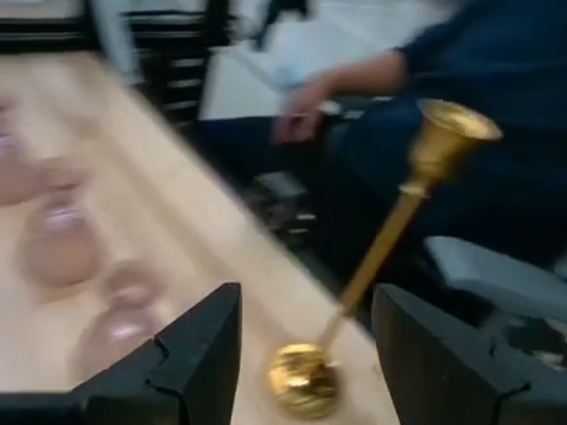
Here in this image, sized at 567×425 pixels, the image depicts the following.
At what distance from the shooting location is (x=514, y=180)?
65.4 cm

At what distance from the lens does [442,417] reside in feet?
0.24

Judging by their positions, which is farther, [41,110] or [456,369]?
[41,110]

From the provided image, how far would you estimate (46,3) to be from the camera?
2.246 feet

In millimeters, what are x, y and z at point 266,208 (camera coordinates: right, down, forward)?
(-22, -5, 562)

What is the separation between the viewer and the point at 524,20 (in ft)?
2.15

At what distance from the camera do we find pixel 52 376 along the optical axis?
325 mm

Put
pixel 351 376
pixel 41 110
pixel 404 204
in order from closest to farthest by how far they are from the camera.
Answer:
pixel 404 204 → pixel 351 376 → pixel 41 110

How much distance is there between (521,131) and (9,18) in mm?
735

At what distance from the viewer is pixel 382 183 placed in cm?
75.4

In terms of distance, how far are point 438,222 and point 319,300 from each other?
346mm

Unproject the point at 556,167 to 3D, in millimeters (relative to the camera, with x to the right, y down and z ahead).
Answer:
(372, -60, 626)

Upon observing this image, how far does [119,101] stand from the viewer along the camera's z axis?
25.24 inches

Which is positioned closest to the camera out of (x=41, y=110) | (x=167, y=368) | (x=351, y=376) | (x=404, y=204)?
(x=167, y=368)

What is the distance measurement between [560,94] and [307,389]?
514 millimetres

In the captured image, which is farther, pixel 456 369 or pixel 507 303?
pixel 507 303

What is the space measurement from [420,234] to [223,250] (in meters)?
0.39

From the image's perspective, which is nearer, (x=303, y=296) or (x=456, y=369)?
(x=456, y=369)

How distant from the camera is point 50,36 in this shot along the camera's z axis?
2.127 ft

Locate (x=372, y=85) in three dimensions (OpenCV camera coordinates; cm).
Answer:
(17.3, -24.7, 89.1)

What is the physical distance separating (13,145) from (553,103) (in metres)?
0.64

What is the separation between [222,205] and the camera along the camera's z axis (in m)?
0.53

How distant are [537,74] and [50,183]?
62.9 centimetres
